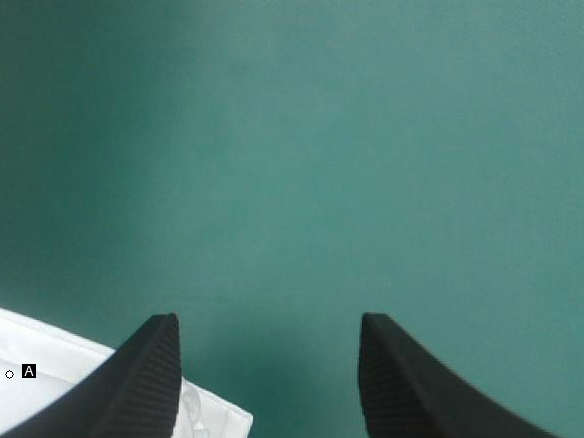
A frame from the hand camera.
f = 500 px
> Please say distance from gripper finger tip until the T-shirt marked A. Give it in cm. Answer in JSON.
{"estimate_cm": 16.1}
